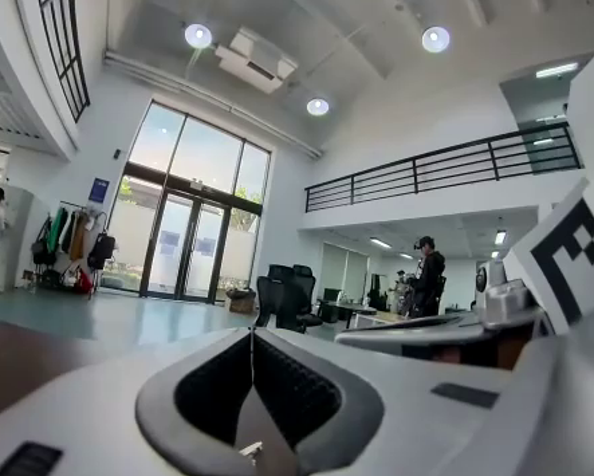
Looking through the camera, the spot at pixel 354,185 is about 5.17 meters away.
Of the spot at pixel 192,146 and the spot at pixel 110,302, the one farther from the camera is the spot at pixel 192,146.
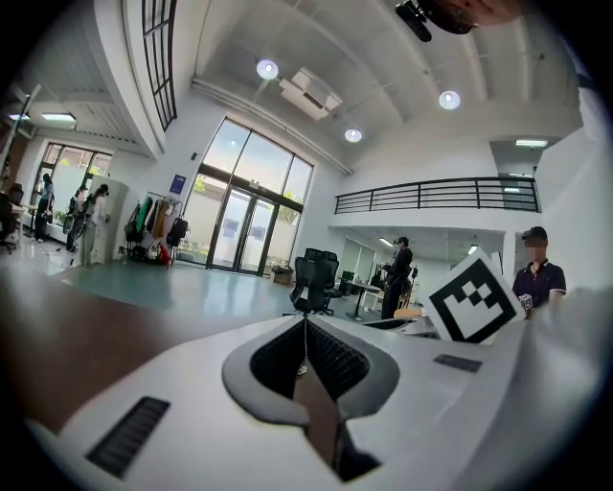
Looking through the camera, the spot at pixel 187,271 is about 2.89 meters away.
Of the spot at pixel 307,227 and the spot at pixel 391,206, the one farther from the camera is the spot at pixel 307,227.
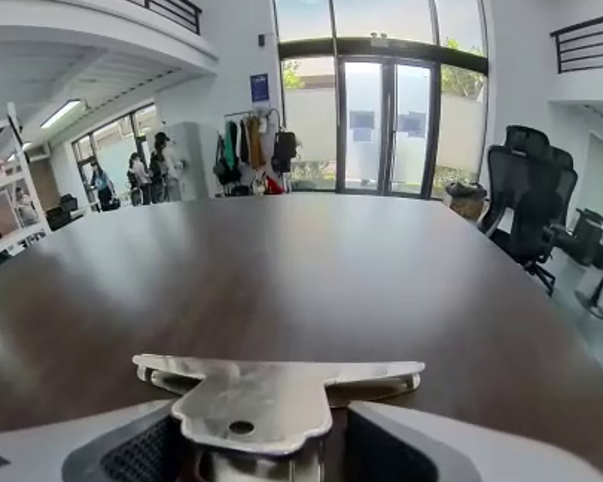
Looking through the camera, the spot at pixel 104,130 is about 4.18 meters away.
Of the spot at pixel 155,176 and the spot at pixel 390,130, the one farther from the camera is the spot at pixel 390,130.
